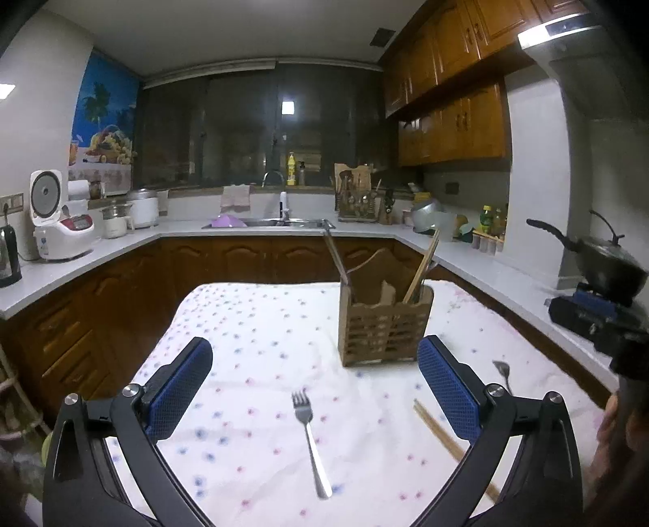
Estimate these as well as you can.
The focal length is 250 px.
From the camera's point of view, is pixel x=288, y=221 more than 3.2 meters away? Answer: no
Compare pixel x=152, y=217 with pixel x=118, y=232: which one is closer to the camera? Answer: pixel x=118, y=232
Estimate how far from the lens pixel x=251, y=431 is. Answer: 0.25 meters
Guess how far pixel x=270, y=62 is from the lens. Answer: 1.61 meters
